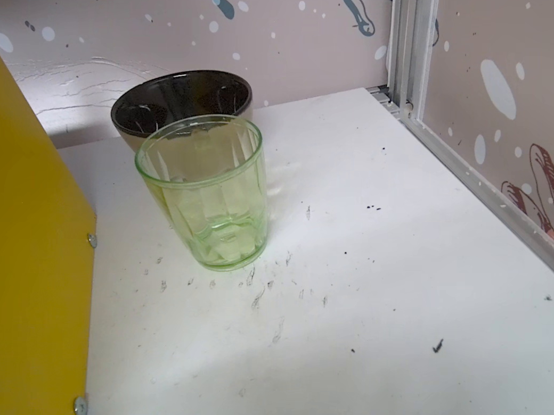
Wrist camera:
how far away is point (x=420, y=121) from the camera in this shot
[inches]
18.5 in or so.
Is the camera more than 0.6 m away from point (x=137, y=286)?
no
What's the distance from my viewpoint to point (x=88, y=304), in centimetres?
Looks like 24.7 cm.
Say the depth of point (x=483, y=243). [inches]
Maybe 9.6 in.
